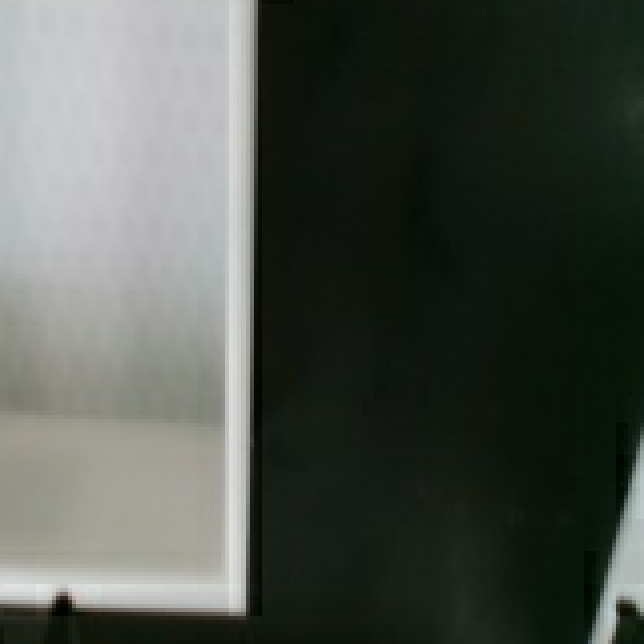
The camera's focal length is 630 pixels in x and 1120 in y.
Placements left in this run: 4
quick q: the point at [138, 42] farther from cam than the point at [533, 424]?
No
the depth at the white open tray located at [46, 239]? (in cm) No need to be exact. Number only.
17
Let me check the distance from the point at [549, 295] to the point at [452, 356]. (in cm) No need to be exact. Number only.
3
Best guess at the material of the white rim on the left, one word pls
Plastic
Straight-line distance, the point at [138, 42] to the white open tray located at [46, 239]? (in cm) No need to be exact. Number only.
4
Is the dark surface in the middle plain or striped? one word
Plain
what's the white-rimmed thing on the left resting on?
a dark surface
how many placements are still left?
4 placements
